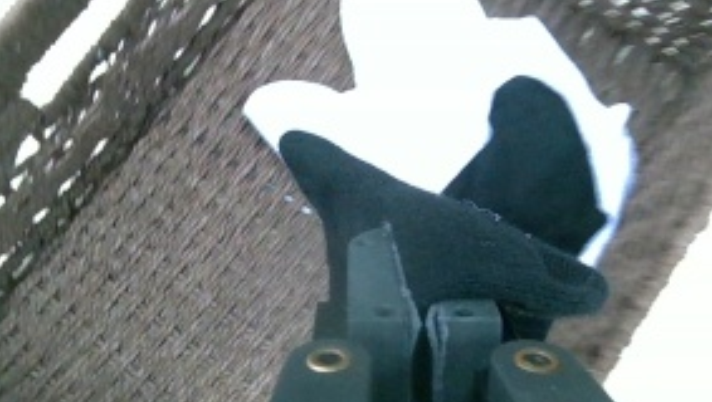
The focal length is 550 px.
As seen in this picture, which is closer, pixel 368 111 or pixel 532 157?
pixel 532 157

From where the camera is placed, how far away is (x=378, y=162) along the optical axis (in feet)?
0.987

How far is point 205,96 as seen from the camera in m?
0.319

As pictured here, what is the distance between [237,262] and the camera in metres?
0.302

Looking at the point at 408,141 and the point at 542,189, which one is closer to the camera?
the point at 542,189

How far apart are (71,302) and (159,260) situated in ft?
0.174

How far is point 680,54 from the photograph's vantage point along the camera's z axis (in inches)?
12.13

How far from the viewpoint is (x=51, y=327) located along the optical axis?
29.1cm

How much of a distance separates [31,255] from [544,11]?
1.065ft

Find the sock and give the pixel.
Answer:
[446, 244]

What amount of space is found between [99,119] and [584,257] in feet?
0.834

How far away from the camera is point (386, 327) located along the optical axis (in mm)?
79

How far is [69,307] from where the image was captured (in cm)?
29.4

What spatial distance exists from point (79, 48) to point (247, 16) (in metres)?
0.107

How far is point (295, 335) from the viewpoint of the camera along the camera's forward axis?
0.293m

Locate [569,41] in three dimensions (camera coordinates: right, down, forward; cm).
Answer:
(12.5, -9.3, 32.6)

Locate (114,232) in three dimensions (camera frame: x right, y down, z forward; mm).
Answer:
(-135, 18, 302)
